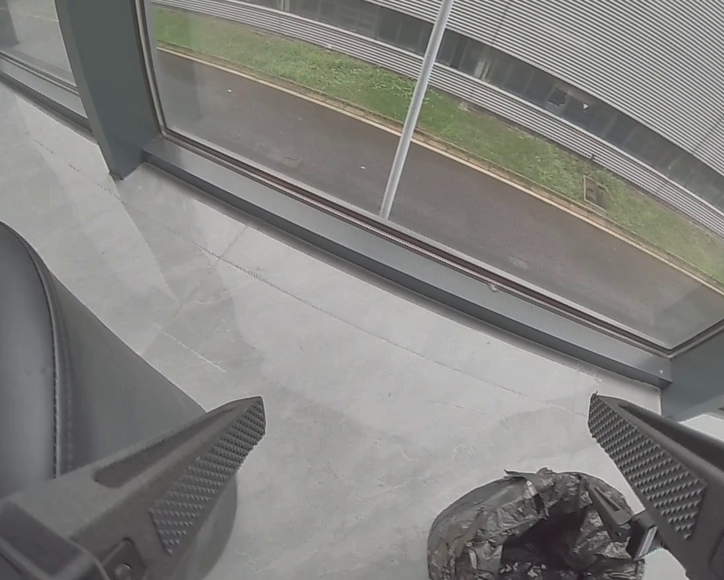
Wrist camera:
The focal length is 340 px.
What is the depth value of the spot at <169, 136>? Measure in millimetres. ~783 mm.
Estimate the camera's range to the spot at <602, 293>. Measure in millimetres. ~606 mm.
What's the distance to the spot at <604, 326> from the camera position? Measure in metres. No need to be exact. ~0.66 m.
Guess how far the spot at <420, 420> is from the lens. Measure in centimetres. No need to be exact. ~59 cm.
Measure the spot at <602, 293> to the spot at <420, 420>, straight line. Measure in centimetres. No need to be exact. ~45 cm.
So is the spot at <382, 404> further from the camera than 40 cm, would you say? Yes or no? Yes.
